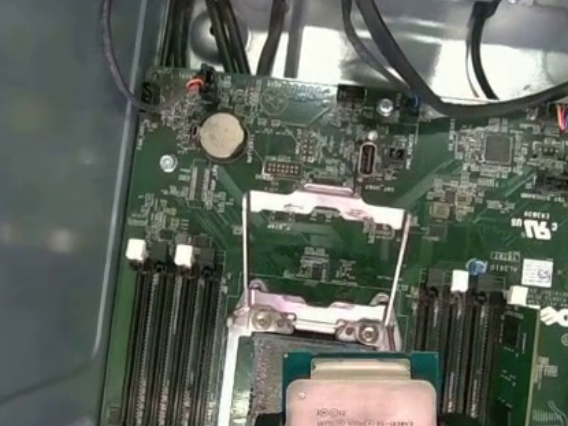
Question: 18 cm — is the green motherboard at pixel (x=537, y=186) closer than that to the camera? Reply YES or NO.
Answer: NO

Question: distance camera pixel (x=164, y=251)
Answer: 23.0 cm

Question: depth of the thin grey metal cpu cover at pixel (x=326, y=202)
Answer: 23.9 cm

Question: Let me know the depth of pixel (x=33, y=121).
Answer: 17.9 cm

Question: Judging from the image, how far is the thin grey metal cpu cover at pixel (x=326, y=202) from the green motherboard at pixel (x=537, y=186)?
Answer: 9.4 cm

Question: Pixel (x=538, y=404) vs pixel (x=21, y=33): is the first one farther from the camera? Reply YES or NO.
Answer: YES

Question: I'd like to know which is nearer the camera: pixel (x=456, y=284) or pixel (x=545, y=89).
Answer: Pixel (x=456, y=284)

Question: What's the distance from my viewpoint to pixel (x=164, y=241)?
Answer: 23.0 cm

